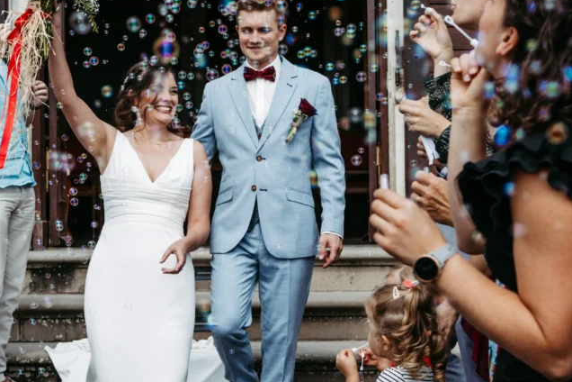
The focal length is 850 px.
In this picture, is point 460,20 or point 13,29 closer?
point 460,20

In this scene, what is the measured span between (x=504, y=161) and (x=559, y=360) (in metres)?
0.35

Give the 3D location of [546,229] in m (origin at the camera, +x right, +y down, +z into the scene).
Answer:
(0.43, 0.06, 1.44)

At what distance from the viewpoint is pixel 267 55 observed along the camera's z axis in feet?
14.2

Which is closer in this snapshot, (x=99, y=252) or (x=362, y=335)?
(x=99, y=252)

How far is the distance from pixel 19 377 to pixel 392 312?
99.3 inches

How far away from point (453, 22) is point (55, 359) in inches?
112

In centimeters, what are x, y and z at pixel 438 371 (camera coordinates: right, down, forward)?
(53, 63, 301)

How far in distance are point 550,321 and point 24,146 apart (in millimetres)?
3762

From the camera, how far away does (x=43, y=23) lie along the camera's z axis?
3926 mm

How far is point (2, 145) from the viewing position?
13.9ft

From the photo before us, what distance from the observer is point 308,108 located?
416 cm

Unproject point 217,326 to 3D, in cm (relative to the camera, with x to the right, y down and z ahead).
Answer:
(-32, 63, 399)

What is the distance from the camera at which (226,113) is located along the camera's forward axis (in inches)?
168

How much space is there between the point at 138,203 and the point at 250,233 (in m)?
0.56

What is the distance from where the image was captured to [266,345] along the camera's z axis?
4059mm

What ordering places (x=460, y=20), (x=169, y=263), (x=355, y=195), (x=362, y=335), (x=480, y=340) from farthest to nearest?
(x=355, y=195) → (x=362, y=335) → (x=169, y=263) → (x=460, y=20) → (x=480, y=340)

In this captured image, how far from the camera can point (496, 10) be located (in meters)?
1.66

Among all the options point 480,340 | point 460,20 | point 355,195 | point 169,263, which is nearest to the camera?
point 480,340

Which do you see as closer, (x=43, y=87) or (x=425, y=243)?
(x=425, y=243)

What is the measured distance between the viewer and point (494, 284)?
1.53 m

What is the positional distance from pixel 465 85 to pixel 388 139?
430 cm

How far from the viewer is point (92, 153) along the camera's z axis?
4184 mm
